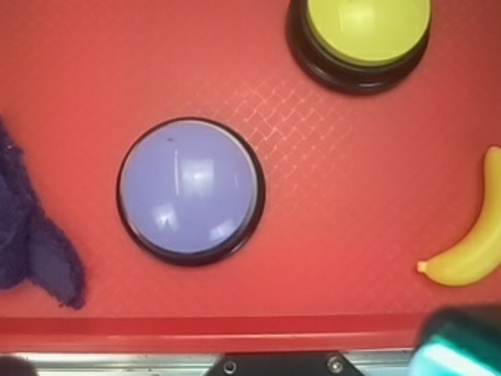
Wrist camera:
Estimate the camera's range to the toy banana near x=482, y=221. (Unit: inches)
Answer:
Its depth is about 11.3 in.
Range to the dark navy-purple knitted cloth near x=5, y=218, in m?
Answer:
The dark navy-purple knitted cloth near x=5, y=218 sits about 0.275 m away.
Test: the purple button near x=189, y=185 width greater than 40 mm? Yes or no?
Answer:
yes
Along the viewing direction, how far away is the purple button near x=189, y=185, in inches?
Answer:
The purple button near x=189, y=185 sits about 10.3 in away.
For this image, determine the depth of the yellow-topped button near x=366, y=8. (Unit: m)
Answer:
0.268 m from the camera.
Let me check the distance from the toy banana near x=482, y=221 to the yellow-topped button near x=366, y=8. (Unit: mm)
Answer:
Looks like 143 mm.
